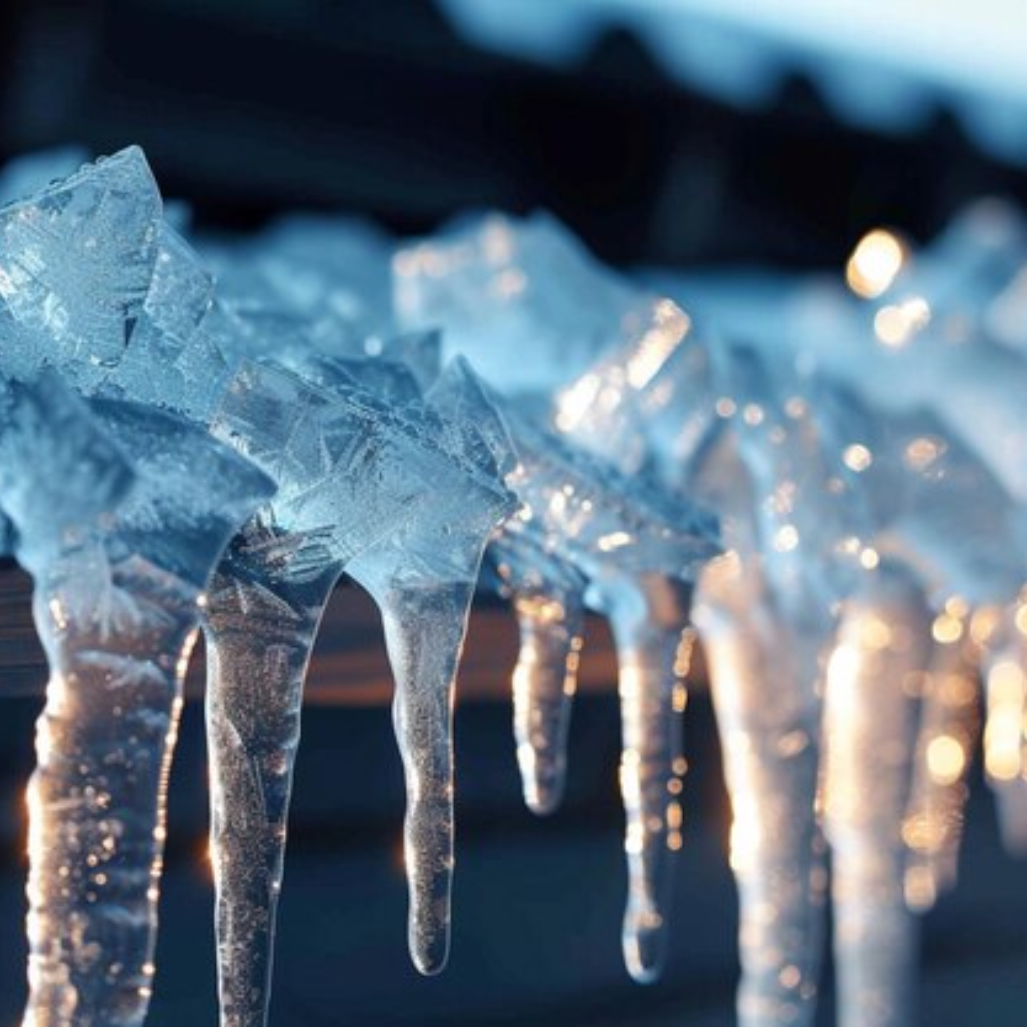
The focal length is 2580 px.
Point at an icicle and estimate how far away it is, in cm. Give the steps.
Position in the image: (434, 646)
Edges: (414, 966), (459, 360)
Span in pixels = √((459 - 414)² + (966 - 360)²) = 608 px
True span ≈ 13.5 cm
Distance from the camera = focal length · true span / span in pixels = 2580 · 13.5 / 608 = 57.3 cm
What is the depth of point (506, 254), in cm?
84.1
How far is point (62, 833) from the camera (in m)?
0.510
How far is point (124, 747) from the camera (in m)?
0.513
